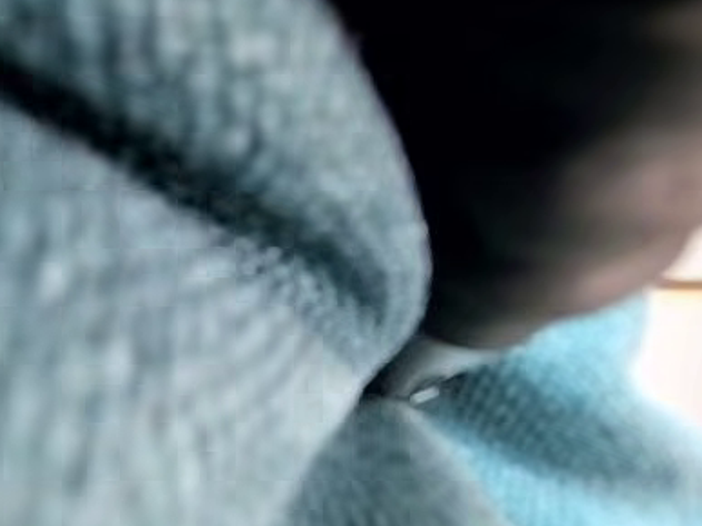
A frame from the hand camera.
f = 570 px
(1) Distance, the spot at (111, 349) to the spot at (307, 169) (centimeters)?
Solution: 3.2cm
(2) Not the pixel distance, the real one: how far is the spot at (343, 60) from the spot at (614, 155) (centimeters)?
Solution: 3.3cm
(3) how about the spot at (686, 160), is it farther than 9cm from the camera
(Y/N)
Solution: N
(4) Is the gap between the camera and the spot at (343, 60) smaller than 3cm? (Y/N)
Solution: N
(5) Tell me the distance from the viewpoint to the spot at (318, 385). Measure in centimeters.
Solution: 7.8cm
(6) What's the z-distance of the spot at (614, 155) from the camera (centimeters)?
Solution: 7.0cm
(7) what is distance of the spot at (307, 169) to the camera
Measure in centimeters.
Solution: 7.0cm
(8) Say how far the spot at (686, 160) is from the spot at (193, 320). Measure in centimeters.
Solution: 6.0cm
